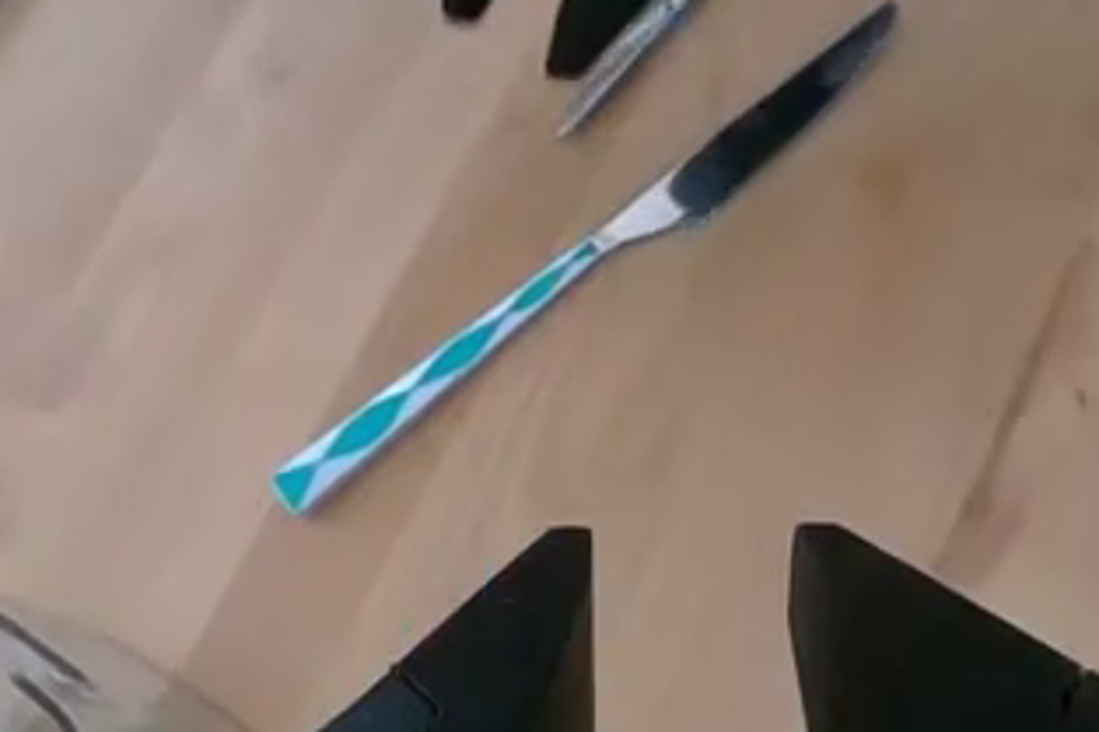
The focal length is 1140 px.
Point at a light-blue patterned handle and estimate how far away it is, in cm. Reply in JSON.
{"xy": [334, 460], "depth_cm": 34.2}
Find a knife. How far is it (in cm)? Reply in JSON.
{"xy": [747, 145], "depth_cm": 33.3}
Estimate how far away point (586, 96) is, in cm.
36.4
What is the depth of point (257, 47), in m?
0.442
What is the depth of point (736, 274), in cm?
31.9
